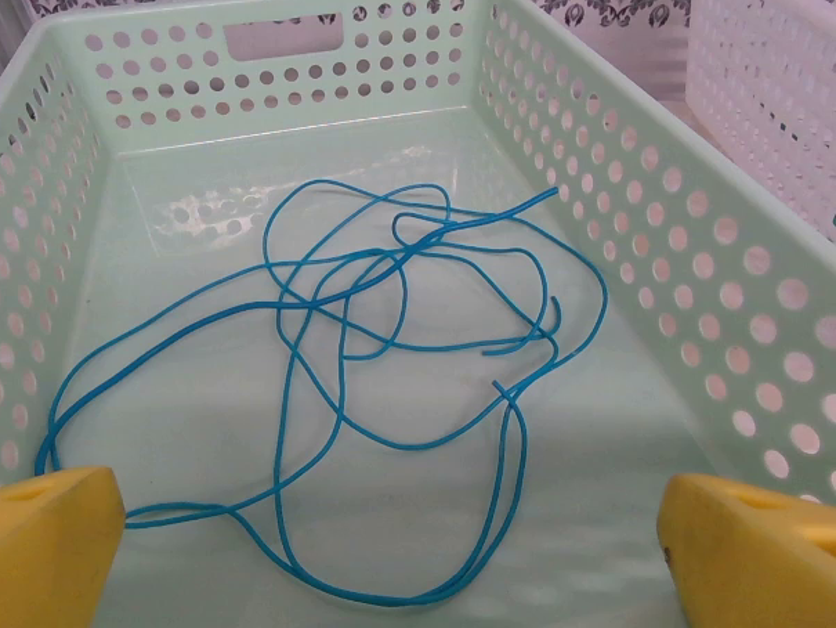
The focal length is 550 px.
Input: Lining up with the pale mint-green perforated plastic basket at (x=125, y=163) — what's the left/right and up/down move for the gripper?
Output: 15.7 centimetres to the left; 0.4 centimetres up
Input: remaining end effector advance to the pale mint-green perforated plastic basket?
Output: 25.3 centimetres
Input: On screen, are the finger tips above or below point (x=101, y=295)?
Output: below
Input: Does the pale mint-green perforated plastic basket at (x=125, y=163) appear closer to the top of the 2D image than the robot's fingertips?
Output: yes
